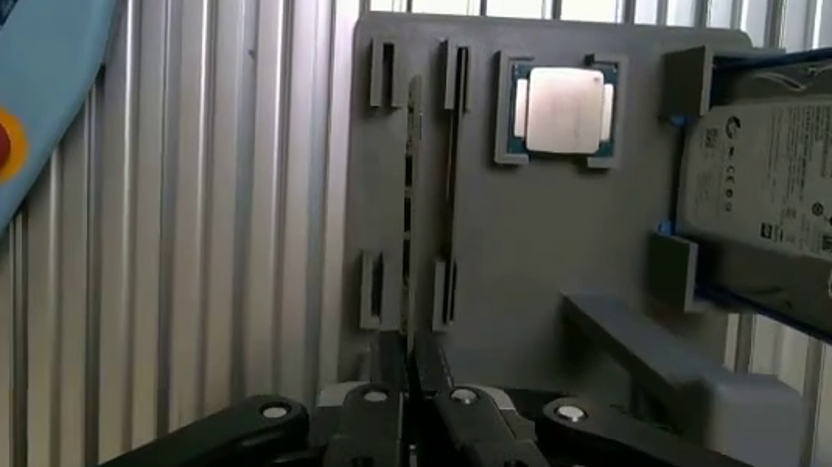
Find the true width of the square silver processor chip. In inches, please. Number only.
1.9

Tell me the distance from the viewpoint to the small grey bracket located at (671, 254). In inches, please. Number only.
11.8

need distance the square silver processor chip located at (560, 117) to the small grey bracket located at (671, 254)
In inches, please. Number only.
3.4

